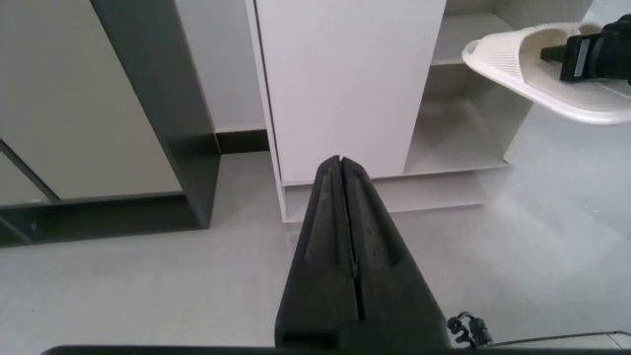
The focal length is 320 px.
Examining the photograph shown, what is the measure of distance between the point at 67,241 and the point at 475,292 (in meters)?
0.782

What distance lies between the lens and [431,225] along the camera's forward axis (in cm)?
66.1

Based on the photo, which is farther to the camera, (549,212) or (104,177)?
(549,212)

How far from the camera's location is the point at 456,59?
467 mm

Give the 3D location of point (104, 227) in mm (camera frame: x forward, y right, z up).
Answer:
(623, -411, -88)

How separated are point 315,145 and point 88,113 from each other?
327 mm

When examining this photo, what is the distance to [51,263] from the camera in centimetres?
60.8

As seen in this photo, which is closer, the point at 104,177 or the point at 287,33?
the point at 287,33

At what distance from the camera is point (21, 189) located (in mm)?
524

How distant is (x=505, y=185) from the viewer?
0.642 meters

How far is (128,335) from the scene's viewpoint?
52.5cm

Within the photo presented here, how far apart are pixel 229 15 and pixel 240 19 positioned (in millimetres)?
20

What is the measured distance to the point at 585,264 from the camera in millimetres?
597

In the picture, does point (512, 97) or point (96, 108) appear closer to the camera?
point (96, 108)

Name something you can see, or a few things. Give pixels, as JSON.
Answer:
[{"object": "white slippers", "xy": [533, 68]}]

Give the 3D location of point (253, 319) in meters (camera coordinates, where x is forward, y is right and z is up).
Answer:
(0.539, -0.102, -0.230)

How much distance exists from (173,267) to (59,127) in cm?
29.6

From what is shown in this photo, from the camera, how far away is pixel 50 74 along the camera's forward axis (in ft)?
1.312
